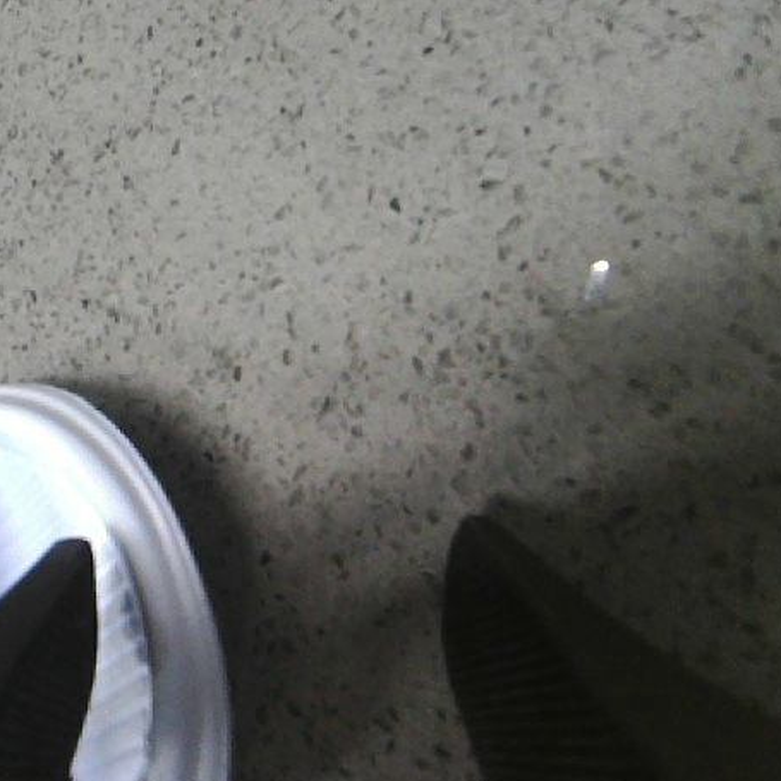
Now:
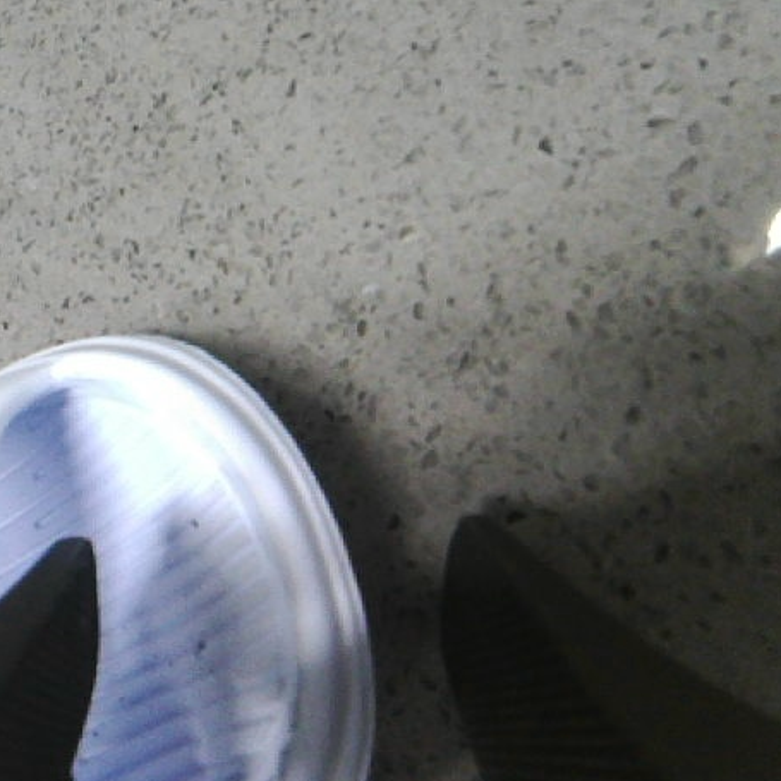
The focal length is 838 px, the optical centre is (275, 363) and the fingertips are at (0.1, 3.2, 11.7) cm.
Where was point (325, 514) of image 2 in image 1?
[184, 555]
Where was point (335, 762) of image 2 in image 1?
out of view
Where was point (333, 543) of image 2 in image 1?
[191, 583]
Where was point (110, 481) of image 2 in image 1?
[1, 526]
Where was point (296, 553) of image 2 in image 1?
[157, 594]
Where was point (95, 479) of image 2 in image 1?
out of view
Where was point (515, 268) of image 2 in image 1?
[370, 317]
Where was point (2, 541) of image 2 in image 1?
out of view
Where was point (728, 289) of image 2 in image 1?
[548, 336]
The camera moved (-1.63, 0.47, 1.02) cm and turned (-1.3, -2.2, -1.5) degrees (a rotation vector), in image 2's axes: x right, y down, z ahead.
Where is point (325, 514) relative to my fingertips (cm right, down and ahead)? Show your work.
Match in image 1: (184, 555)
Lens distortion: small
With the camera's turn undone = (184, 555) rotated by (1.3, 2.2, 1.5) degrees = (212, 532)
Disparity in x = 212 - 325 = -113 px
Pixels from centre = 212 - 275 = -63 px
Depth = (focal length · move right - pixels from centre · move ahead) / disparity = (838 · (-1.63) - (-63) · 1.02) / (-113) = (-1365.94 - (-64.26)) / (-113) = -1301.68 / (-113) = 11.5 cm
Right of the camera = (x - centre x) · depth / focal length = (325 - 275) · 11.5 / 838 = 0.7 cm
Down from the camera = (y - centre y) · depth / focal length = (514 - 363) · 11.5 / 838 = 2.1 cm
From the fingertips = (right, down, depth) - fingertips = (0.7, 2.1, 11.5) - (0.1, 3.2, 11.7) = (0.6, -1.1, -0.2) cm
Between the fingers? maybe
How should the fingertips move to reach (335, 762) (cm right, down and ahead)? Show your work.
Match in image 1: out of view, so can't triangulate
Depth by eye ≈ 10.9 cm
Right of the camera = (x - centre x) · depth / focal length = (335 - 275) · 10.9 / 838 = 0.8 cm
Down from the camera = (y - centre y) · depth / focal length = (762 - 363) · 10.9 / 838 = 5.2 cm
From the fingertips = (right, down, depth) - fingertips = (0.8, 5.2, 10.9) - (0.1, 3.2, 11.7) = (0.7, 2.0, -0.8) cm
Between the fingers? maybe
